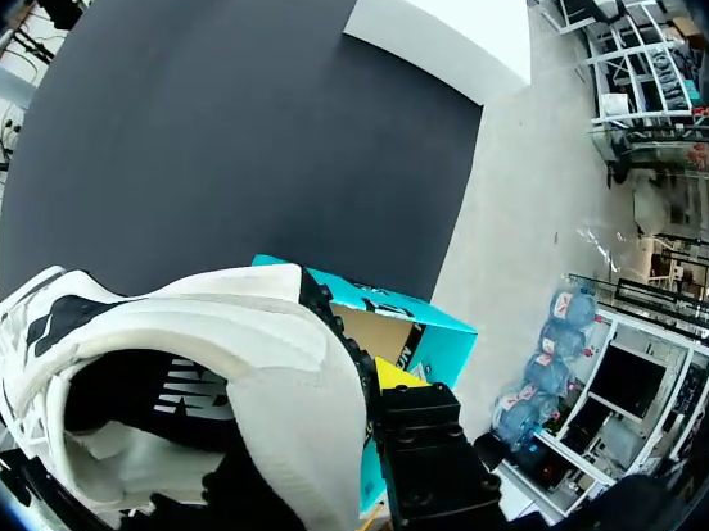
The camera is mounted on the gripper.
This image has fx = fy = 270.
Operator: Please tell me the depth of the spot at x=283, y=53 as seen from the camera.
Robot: Its depth is about 0.322 metres.
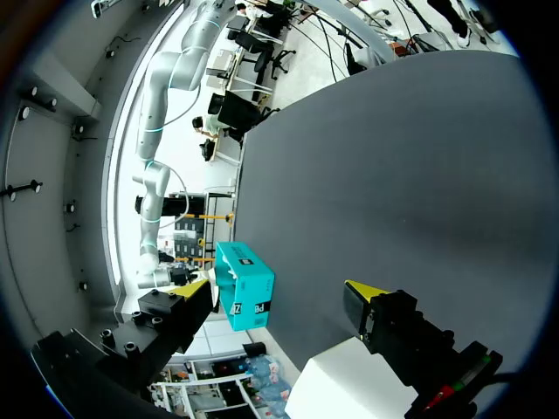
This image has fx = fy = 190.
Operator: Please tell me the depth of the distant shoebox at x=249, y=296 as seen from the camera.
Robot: Its depth is about 0.656 metres.
